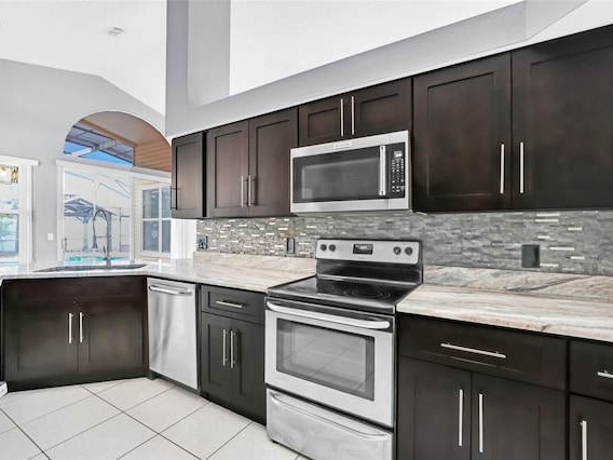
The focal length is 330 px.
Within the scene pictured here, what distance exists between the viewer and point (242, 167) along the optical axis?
2.63 m

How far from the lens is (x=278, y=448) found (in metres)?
1.84

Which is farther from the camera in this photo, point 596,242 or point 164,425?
point 164,425

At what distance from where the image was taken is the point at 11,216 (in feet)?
14.4

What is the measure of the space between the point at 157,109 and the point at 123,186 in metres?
1.38

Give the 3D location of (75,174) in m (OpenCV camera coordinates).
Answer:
(-3.38, -0.81, 4.88)

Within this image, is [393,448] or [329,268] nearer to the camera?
[393,448]

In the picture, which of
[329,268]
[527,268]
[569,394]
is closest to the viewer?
[569,394]

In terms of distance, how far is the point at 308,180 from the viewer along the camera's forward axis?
218cm

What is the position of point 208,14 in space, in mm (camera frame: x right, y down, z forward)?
(-888, -1963, 3006)

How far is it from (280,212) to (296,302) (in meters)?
0.83

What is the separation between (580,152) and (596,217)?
1.34 feet

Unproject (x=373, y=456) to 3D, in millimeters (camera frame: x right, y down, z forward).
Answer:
(318, 1061, 1526)

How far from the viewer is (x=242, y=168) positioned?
2628mm

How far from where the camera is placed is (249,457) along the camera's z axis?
5.81ft

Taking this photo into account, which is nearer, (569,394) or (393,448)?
(569,394)

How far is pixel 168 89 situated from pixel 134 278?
5.75 feet

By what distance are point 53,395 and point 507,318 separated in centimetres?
300

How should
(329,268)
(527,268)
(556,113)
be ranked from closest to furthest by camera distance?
1. (556,113)
2. (527,268)
3. (329,268)

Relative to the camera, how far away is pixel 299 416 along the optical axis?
5.81 feet

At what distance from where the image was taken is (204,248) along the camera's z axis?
11.3 ft

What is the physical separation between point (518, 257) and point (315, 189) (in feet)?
4.09

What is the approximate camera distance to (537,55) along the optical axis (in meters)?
1.49
